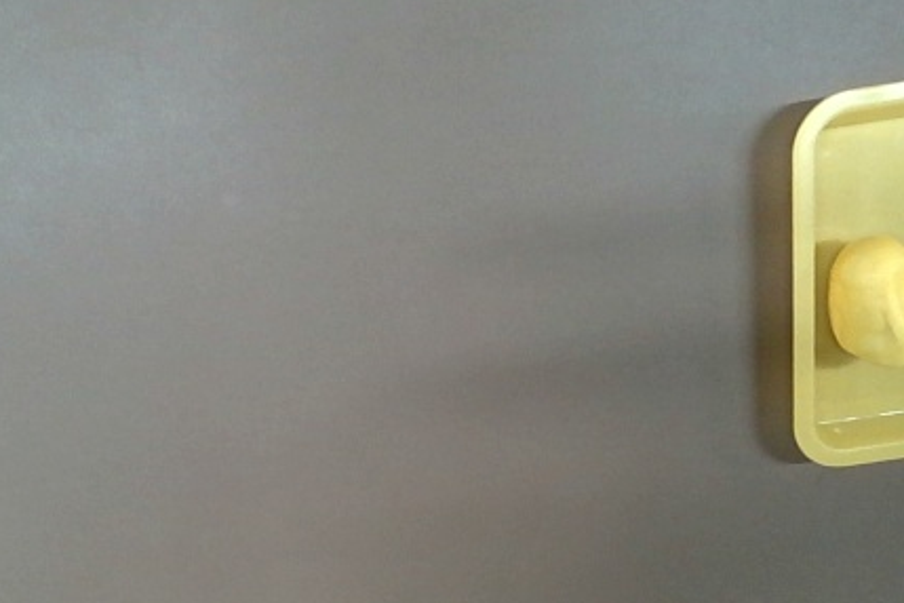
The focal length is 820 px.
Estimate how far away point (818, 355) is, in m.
0.59
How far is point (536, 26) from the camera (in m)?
0.54
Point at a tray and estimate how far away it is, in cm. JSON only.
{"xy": [902, 161], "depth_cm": 56.1}
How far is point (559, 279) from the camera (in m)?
0.58
